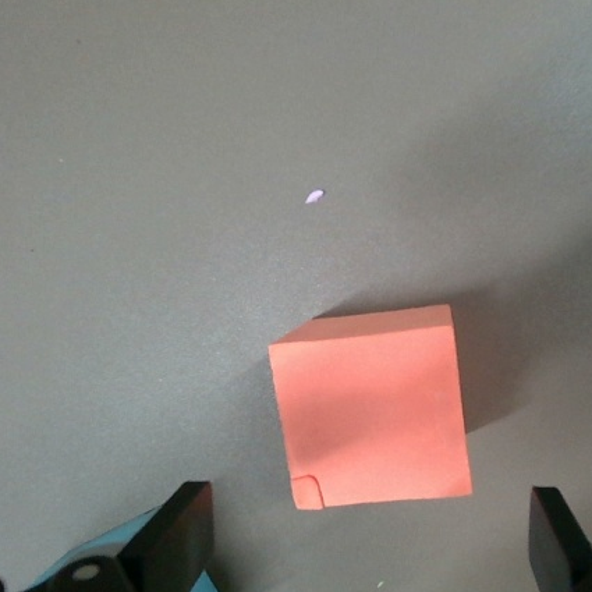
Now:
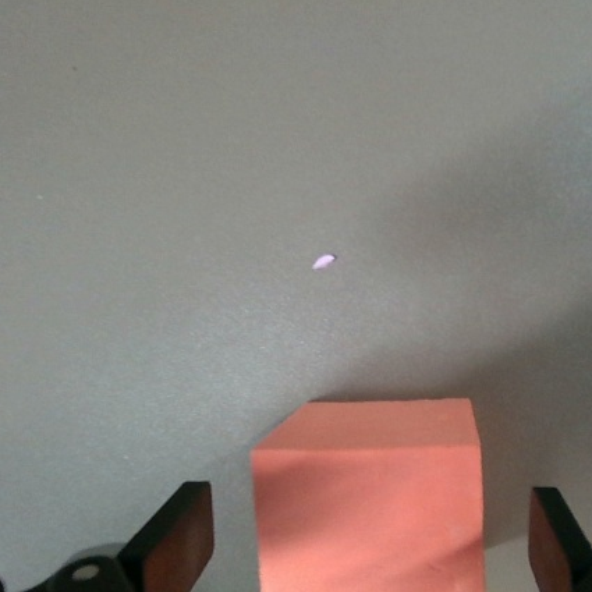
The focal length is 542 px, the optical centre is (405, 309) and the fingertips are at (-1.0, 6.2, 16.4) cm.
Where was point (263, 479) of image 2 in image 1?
[281, 368]
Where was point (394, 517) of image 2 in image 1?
[388, 387]
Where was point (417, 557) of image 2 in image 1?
[407, 417]
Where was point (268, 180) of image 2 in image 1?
[260, 129]
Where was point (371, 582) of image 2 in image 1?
[372, 441]
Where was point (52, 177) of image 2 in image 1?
[69, 141]
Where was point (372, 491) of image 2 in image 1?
[369, 369]
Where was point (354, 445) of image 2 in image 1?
[352, 335]
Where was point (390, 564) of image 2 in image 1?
[387, 425]
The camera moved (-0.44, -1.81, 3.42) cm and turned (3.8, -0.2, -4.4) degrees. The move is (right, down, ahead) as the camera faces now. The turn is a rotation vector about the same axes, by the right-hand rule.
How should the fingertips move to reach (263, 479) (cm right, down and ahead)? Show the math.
Match in image 1: (281, 368)
Lens distortion: small
Without the rotation = (281, 368) rotated by (-3.8, 0.2, 4.4) degrees = (276, 395)
Parallax in y = 395 - 479 = -84 px
Pixels from centre = 395 - 309 = 86 px
Depth = (focal length * move down - pixels from centre * move ahead) / parallax = (542 * (-1.81) - 86 * 3.42) / (-84) = (-981.02 - 294.12) / (-84) = -1275.14 / (-84) = 15.2 cm
Right of the camera = (x - centre x) * depth / focal length = (263 - 405) * 15.2 / 542 = -4.0 cm
Down from the camera = (y - centre y) * depth / focal length = (479 - 309) * 15.2 / 542 = 4.8 cm
From the fingertips = (right, down, depth) - fingertips = (-4.0, 4.8, 15.2) - (-1.0, 6.2, 16.4) = (-3.0, -1.4, -1.2) cm
Is that point where the fingertips would close? maybe
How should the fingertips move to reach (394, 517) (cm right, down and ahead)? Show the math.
Match in image 1: (388, 387)
Lens distortion: small
Without the rotation = (388, 387) rotated by (-3.8, 0.2, 4.4) degrees = (382, 423)
Parallax in y = 423 - 517 = -94 px
Pixels from centre = 423 - 309 = 114 px
Depth = (focal length * move down - pixels from centre * move ahead) / parallax = (542 * (-1.81) - 114 * 3.42) / (-94) = (-981.02 - 389.88) / (-94) = -1370.9 / (-94) = 14.6 cm
Right of the camera = (x - centre x) * depth / focal length = (394 - 405) * 14.6 / 542 = -0.3 cm
Down from the camera = (y - centre y) * depth / focal length = (517 - 309) * 14.6 / 542 = 5.6 cm
From the fingertips = (right, down, depth) - fingertips = (-0.3, 5.6, 14.6) - (-1.0, 6.2, 16.4) = (0.7, -0.6, -1.8) cm
Is that point where the fingertips would close? yes
